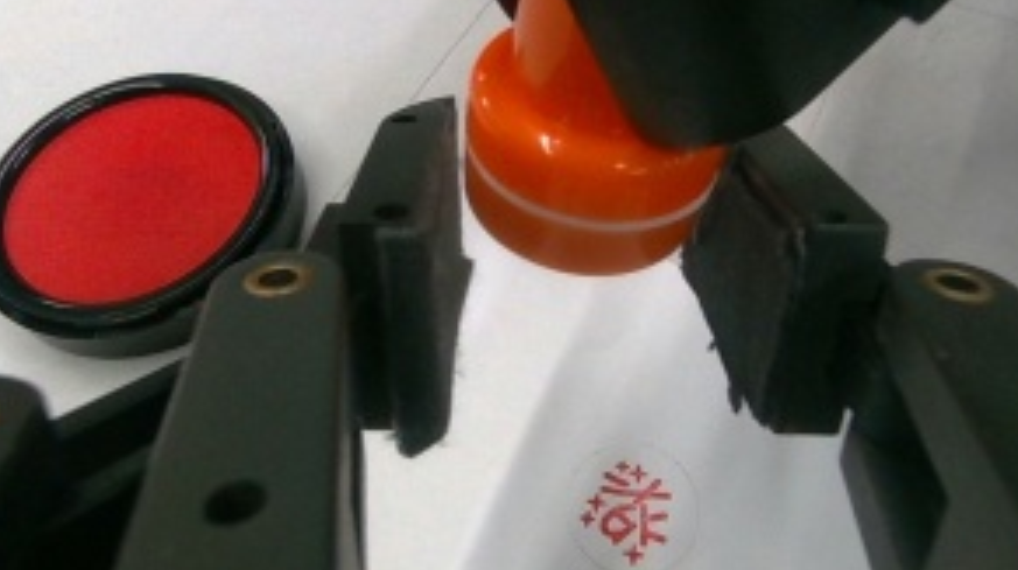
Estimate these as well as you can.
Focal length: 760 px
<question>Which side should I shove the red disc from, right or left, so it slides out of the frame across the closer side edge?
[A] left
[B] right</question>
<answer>B</answer>
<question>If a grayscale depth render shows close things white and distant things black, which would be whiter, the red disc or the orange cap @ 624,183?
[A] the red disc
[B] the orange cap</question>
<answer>B</answer>
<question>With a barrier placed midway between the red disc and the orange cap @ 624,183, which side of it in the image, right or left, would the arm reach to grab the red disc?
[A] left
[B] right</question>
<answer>A</answer>
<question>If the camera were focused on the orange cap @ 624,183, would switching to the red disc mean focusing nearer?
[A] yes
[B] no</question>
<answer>B</answer>
